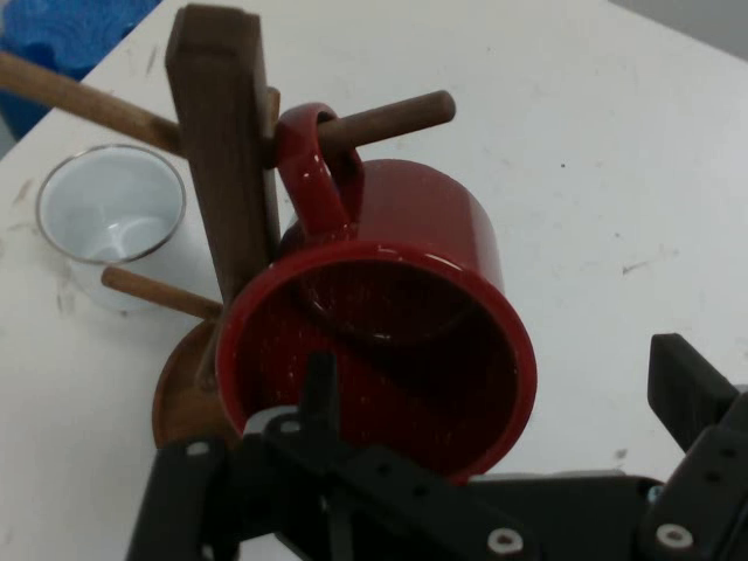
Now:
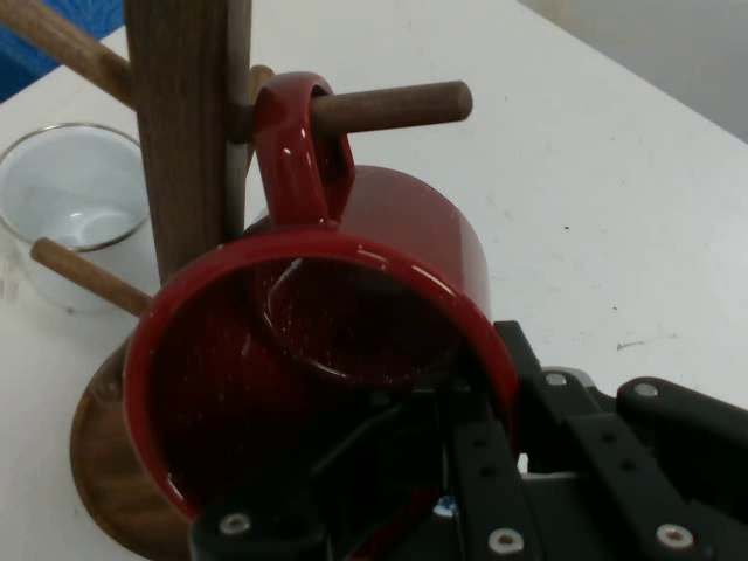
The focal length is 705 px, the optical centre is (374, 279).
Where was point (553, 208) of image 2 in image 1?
[547, 150]
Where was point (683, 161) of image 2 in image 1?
[666, 84]
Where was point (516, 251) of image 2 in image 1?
[517, 197]
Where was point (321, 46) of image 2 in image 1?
[307, 27]
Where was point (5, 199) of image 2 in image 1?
[51, 224]
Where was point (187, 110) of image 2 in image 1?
[229, 155]
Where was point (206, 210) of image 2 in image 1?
[251, 227]
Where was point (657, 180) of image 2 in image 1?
[643, 106]
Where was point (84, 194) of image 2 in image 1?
[117, 207]
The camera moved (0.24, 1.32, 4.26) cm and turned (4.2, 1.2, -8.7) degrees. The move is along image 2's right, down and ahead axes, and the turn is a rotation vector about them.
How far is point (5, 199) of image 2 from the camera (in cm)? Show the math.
Same point in image 1: (51, 224)
Lens distortion: small
With the camera's turn undone = (51, 224) rotated by (-4.2, -1.2, 8.7) degrees = (43, 226)
Parallax in x = 43 − 5 = 38 px
Pixels from centre = 43 − 374 = -331 px
Depth = (focal length × move right − pixels from centre × move ahead) ÷ parallax = (705 × 0.24 − (-331) × 4.26) ÷ 38 = (169.2 − (-1410.06)) ÷ 38 = 1579.26 ÷ 38 = 41.6 cm
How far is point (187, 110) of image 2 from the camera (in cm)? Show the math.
Same point in image 1: (229, 155)
Lens distortion: small
With the camera's turn undone = (229, 155) rotated by (-4.2, -1.2, 8.7) degrees = (232, 186)
Parallax in y = 186 − 110 = 76 px
Pixels from centre = 186 − 279 = -93 px
Depth = (focal length × move down − pixels from centre × move ahead) ÷ parallax = (705 × 1.32 − (-93) × 4.26) ÷ 76 = (930.6 − (-396.18)) ÷ 76 = 1326.78 ÷ 76 = 17.5 cm
